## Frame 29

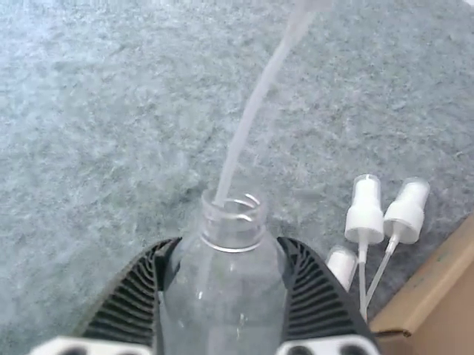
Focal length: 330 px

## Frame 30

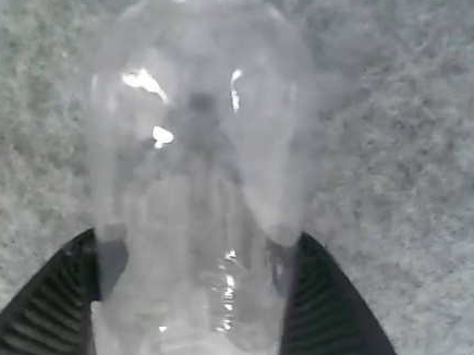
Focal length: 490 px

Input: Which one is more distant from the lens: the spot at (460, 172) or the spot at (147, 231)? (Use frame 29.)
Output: The spot at (460, 172).
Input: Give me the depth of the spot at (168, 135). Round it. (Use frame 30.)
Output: 4 inches.
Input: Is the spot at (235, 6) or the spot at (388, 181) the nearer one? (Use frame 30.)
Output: The spot at (235, 6).
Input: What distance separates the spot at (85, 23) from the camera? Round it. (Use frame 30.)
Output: 4 inches.
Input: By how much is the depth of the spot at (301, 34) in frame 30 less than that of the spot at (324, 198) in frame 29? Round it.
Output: 5 inches.
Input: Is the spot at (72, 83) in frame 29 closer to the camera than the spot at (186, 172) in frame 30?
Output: No.
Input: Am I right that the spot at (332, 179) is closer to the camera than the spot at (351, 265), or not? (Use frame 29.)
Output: No.
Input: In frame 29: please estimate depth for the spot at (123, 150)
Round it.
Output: 9 inches.
